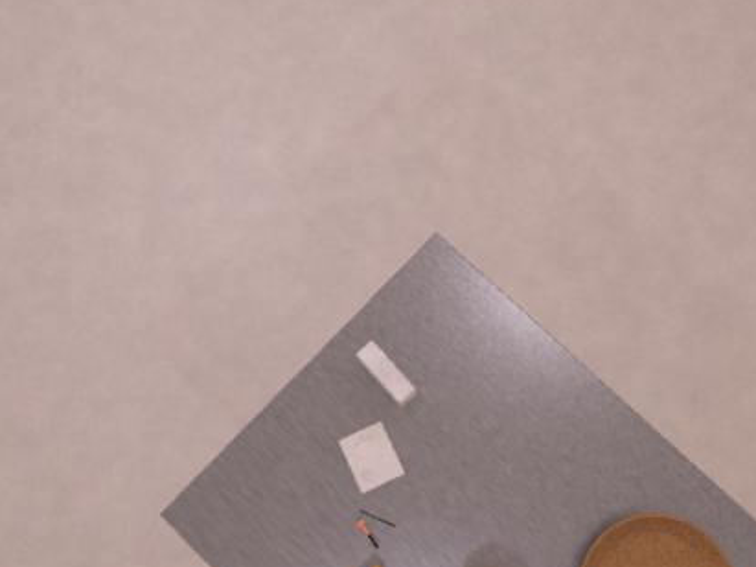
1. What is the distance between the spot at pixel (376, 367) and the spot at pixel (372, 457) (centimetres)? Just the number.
13
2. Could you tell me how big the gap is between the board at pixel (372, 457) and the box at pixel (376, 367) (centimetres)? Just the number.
3
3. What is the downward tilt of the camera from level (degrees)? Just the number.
75
